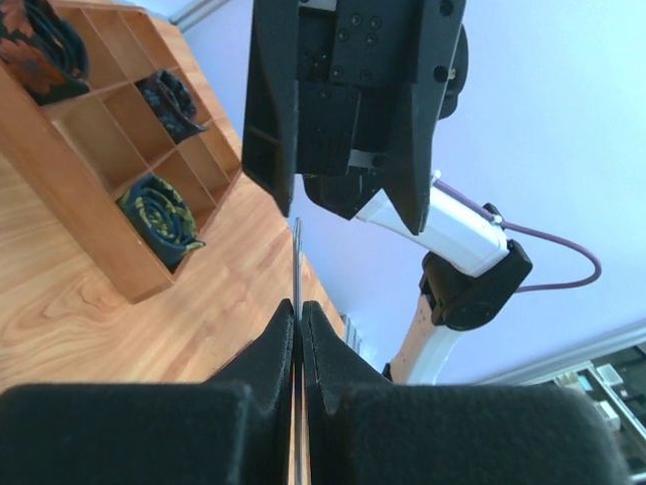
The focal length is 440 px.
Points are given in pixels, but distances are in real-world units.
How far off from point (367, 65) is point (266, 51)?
5.5 centimetres

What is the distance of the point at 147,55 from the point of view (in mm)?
575

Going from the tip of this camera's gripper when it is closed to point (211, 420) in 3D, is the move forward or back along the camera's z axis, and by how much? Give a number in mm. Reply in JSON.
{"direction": "back", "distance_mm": 117}

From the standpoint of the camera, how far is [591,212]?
89.9 centimetres

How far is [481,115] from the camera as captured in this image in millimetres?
863

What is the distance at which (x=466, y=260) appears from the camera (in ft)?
1.49

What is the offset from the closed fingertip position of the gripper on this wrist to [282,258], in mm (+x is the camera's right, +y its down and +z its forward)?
(-69, 9, 656)

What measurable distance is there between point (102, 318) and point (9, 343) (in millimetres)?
82

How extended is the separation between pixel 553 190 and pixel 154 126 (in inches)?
30.40

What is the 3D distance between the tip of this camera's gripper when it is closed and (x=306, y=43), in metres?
0.14

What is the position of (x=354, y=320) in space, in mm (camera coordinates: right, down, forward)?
(75, 187, 1048)

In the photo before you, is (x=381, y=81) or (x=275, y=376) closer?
(x=275, y=376)

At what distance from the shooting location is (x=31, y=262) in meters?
0.31

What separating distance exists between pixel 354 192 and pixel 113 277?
0.22 metres

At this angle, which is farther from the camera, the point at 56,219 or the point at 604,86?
the point at 604,86

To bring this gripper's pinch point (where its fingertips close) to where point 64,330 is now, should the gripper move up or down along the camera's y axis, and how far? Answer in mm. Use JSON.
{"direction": "down", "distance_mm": 45}

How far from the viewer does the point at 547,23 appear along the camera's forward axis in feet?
2.63

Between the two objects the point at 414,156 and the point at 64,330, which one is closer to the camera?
the point at 414,156

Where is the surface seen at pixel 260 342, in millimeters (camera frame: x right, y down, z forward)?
(-14, 23, 99)

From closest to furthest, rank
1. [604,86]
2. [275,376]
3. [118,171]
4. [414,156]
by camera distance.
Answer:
[275,376]
[414,156]
[118,171]
[604,86]

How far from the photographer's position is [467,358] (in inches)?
40.85

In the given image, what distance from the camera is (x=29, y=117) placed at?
0.31 meters

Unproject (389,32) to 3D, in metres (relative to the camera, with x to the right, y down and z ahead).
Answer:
(0.033, -0.104, 0.217)

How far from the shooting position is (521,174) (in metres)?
0.89

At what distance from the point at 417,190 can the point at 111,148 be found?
1.112 ft

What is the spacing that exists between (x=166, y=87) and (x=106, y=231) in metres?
0.24

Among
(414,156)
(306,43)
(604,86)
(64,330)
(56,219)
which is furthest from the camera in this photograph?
(604,86)
